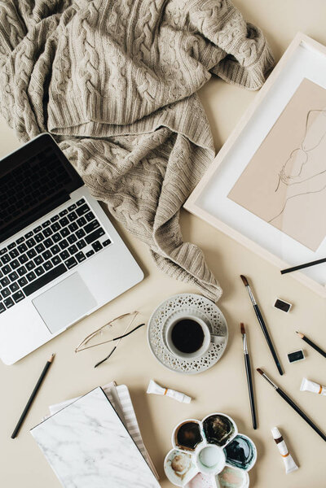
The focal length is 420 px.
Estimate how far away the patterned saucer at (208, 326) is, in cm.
80.5
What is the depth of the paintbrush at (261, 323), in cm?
80.2
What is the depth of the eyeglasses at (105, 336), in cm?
82.9
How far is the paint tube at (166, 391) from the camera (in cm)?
79.8
